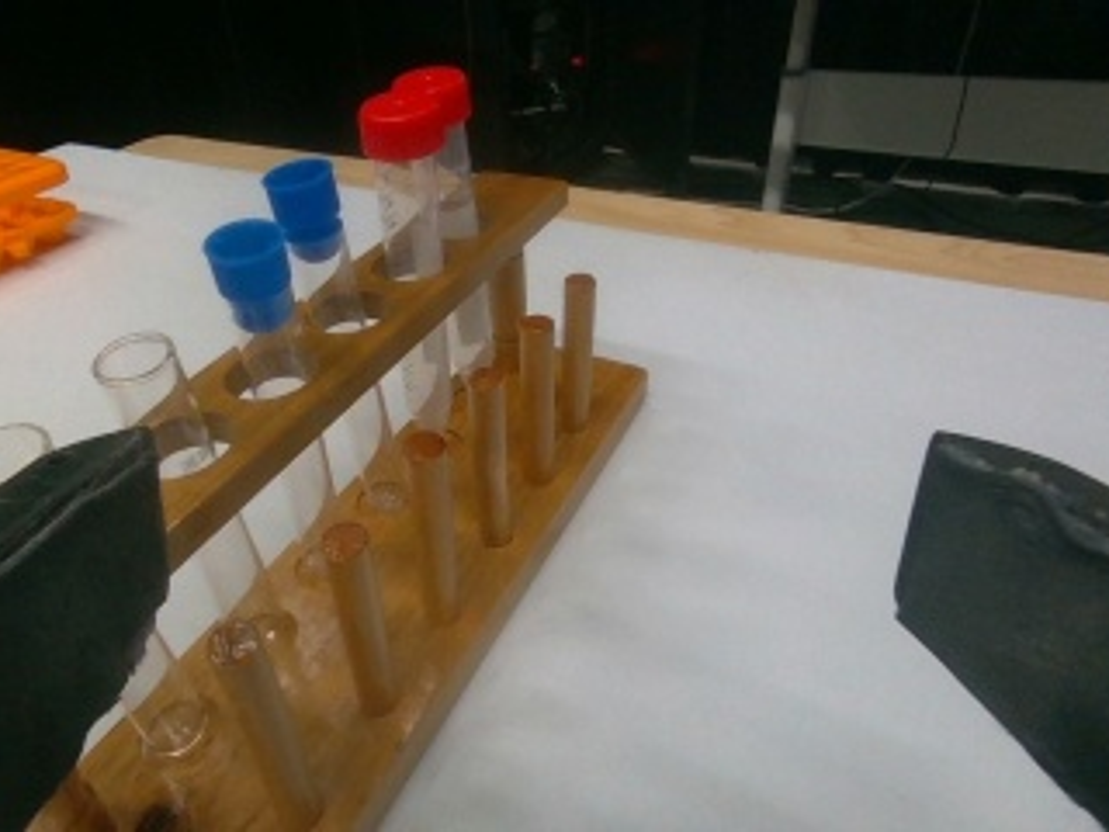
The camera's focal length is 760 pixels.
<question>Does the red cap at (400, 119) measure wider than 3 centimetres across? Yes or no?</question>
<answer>no</answer>
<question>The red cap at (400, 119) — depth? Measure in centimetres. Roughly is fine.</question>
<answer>18 centimetres</answer>
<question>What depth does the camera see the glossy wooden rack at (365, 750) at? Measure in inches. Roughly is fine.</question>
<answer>7 inches</answer>
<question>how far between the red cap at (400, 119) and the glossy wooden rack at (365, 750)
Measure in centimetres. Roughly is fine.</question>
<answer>15 centimetres</answer>
